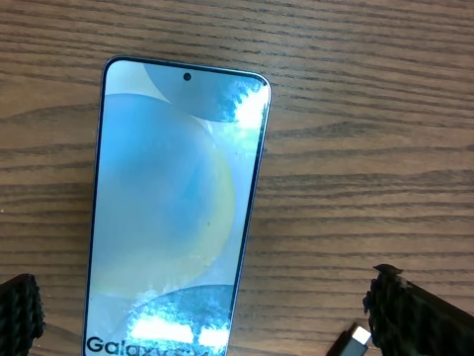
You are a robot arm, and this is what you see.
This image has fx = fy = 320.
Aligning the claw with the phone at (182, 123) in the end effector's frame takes 5 mm left and 31 mm up.
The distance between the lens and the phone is 144 mm.
